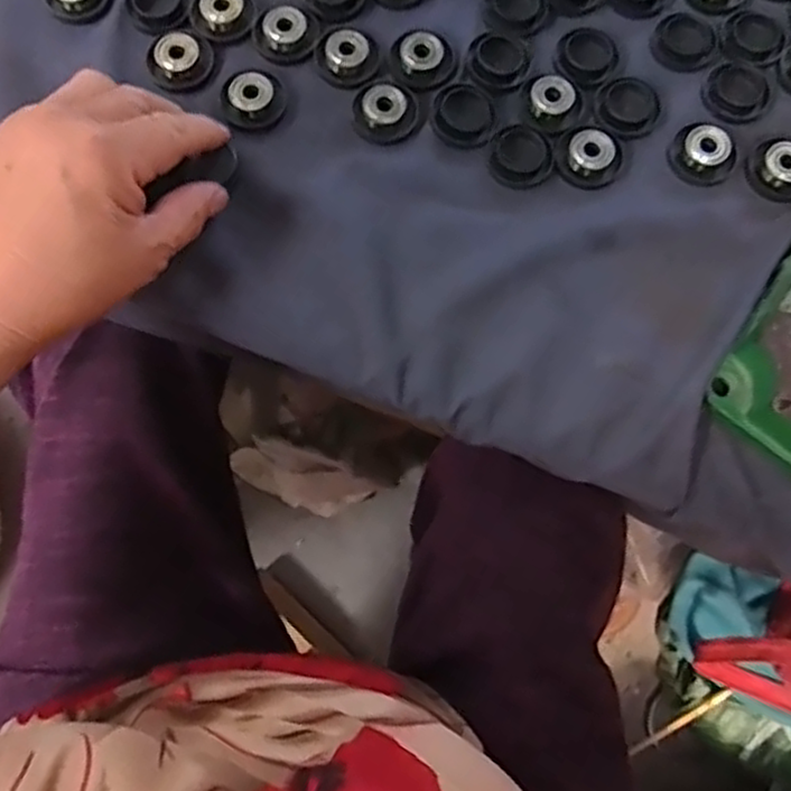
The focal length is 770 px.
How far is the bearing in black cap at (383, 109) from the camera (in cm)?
38.0
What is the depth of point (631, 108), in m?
0.38
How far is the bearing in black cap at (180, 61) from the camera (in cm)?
38.1
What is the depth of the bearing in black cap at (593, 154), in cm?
37.8
